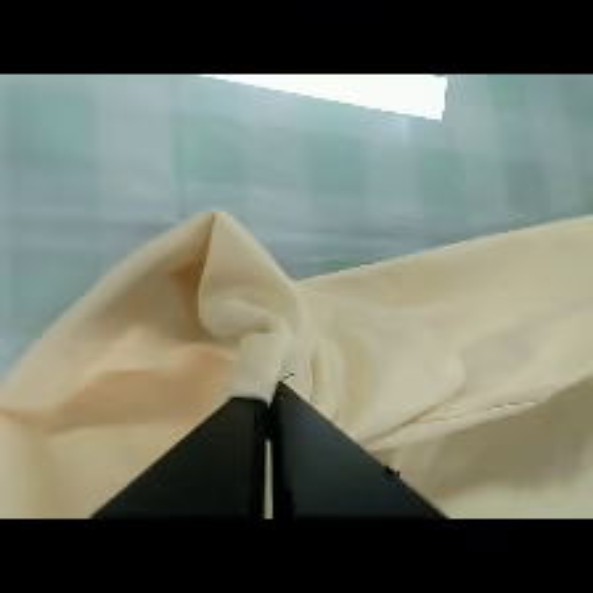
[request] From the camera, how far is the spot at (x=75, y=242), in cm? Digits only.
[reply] 28.7
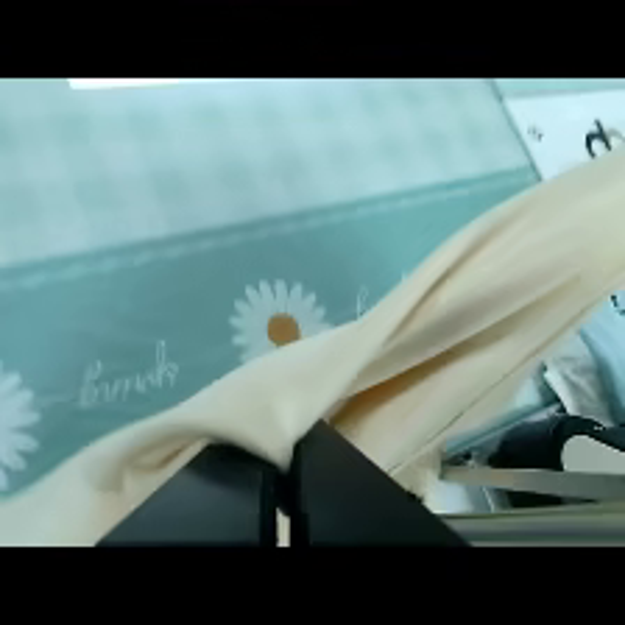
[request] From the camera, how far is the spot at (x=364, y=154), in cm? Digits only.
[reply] 82.3
